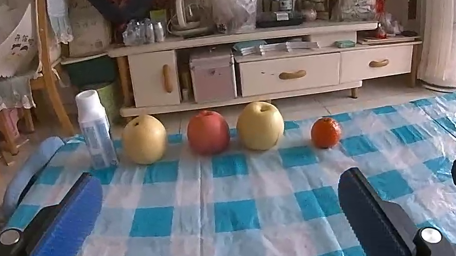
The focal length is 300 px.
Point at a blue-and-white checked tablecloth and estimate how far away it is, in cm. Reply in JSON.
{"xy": [224, 239], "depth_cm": 32.0}
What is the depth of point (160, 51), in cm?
142.2
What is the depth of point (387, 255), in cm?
6.6
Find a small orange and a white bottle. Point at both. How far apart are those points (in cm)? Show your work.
Small orange: at (325, 133), depth ≈ 46.3 cm
White bottle: at (97, 129), depth ≈ 45.1 cm
Difference across the image ≈ 37.5 cm
Depth difference = 46.3 − 45.1 = 1.2 cm
Distance = √(difference across the image² + depth difference²) = √(37.5² + 1.2²) = 37.5 cm
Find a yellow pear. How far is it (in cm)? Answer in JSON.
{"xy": [143, 139], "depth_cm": 46.1}
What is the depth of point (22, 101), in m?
1.256
